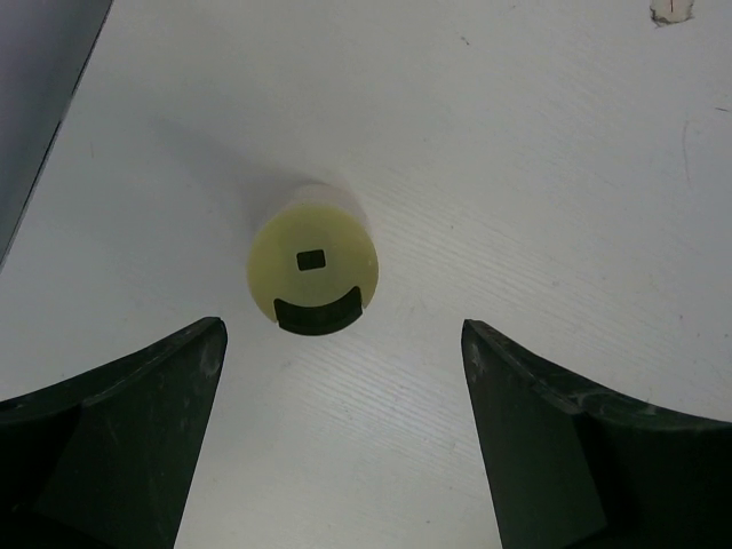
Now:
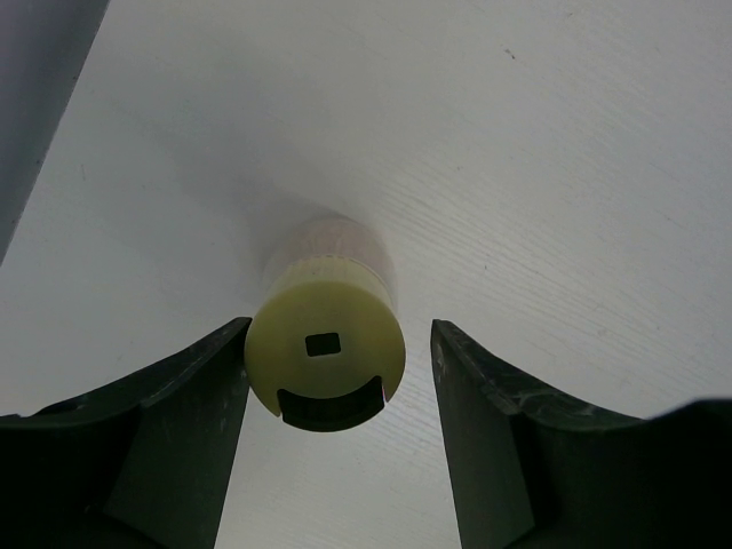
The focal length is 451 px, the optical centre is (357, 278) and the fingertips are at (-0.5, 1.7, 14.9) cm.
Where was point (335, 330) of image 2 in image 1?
[321, 248]
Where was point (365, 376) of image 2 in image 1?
[346, 287]
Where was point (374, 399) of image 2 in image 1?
[355, 308]
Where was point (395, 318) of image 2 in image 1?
[369, 239]
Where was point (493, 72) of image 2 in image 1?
[451, 56]
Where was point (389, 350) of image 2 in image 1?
[365, 265]
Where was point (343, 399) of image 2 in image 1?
[330, 307]
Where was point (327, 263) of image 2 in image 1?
[314, 199]
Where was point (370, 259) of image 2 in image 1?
[351, 208]
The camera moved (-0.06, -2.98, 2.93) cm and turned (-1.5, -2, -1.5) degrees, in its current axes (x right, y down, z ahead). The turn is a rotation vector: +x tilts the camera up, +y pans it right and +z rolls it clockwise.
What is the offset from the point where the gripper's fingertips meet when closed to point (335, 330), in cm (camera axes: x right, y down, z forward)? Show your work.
Same point in image 1: (321, 248)
Lens distortion: small
Without the rotation = (321, 248) rotated by (1.5, 2, 1.5) degrees = (338, 235)
Parallax in y = 235 - 330 = -95 px
Pixels from centre = 235 - 278 = -43 px
Depth = (focal length * move down - pixels from centre * move ahead) / parallax = (451 * (-2.98) - (-43) * 2.93) / (-95) = (-1343.98 - (-125.99)) / (-95) = -1217.99 / (-95) = 12.8 cm
Right of the camera = (x - centre x) * depth / focal length = (335 - 357) * 12.8 / 451 = -0.6 cm
Down from the camera = (y - centre y) * depth / focal length = (330 - 278) * 12.8 / 451 = 1.5 cm
From the fingertips = (right, down, depth) - fingertips = (-0.6, 1.5, 12.8) - (-0.5, 1.7, 14.9) = (-0.1, -0.2, -2.1) cm
Is that point where the fingertips would close? no
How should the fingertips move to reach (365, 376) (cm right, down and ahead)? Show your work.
Same point in image 1: (346, 287)
Lens distortion: small
Without the rotation = (346, 287) rotated by (1.5, 2, 1.5) degrees = (362, 275)
Parallax in y = 275 - 376 = -101 px
Pixels from centre = 275 - 278 = -3 px
Depth = (focal length * move down - pixels from centre * move ahead) / parallax = (451 * (-2.98) - (-3) * 2.93) / (-101) = (-1343.98 - (-8.79)) / (-101) = -1335.19 / (-101) = 13.2 cm
Right of the camera = (x - centre x) * depth / focal length = (365 - 357) * 13.2 / 451 = 0.2 cm
Down from the camera = (y - centre y) * depth / focal length = (376 - 278) * 13.2 / 451 = 2.9 cm
From the fingertips = (right, down, depth) - fingertips = (0.2, 2.9, 13.2) - (-0.5, 1.7, 14.9) = (0.7, 1.2, -1.7) cm
Is that point where the fingertips would close? yes
